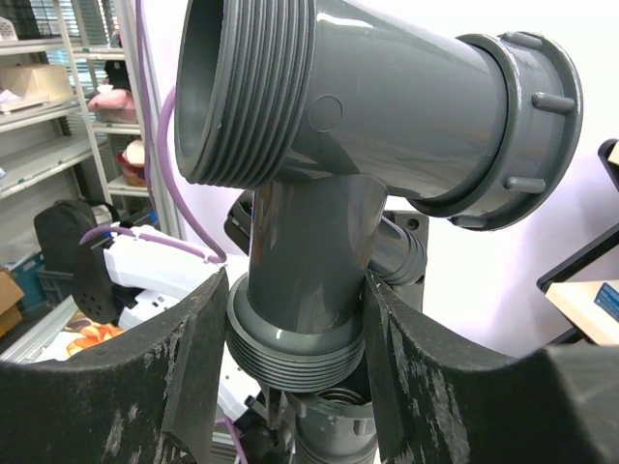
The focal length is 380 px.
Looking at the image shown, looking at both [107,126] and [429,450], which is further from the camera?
[107,126]

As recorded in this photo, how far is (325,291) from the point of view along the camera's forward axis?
0.118 meters

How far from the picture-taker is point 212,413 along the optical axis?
0.389 ft

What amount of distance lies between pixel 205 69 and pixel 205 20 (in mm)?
12

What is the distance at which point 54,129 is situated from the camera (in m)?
2.430

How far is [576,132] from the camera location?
4.26 inches

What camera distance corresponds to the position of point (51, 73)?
2109mm

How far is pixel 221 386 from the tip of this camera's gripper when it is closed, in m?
0.372

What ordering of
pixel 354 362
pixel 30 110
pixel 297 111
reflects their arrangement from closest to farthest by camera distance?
pixel 297 111
pixel 354 362
pixel 30 110

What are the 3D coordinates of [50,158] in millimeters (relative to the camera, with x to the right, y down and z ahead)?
(-1515, -441, 2176)

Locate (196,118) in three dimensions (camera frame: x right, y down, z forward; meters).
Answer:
(-0.033, -0.034, 0.110)

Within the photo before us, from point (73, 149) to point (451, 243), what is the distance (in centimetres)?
243.4

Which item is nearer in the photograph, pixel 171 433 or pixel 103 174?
pixel 171 433

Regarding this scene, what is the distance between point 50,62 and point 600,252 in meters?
2.764

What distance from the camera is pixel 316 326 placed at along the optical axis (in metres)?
0.126

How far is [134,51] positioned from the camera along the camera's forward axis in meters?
0.555

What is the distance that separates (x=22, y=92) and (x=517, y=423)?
265.8 centimetres

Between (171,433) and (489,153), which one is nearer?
(171,433)

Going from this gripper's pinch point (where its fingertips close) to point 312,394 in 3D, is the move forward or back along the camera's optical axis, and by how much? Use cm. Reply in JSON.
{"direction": "forward", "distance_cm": 1.9}

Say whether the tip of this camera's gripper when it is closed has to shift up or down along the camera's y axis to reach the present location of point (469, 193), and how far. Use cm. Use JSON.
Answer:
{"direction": "up", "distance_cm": 3.2}

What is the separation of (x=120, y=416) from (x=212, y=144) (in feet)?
0.175

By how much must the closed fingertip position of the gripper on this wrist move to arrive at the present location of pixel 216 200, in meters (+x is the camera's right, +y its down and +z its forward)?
(-0.166, -0.080, 0.533)

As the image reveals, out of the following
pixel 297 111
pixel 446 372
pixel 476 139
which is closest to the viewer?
pixel 446 372

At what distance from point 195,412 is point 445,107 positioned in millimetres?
103

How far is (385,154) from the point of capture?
9.4 cm

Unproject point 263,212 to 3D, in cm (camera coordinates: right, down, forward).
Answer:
(-1.4, -0.6, 10.9)

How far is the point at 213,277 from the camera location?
0.142 m
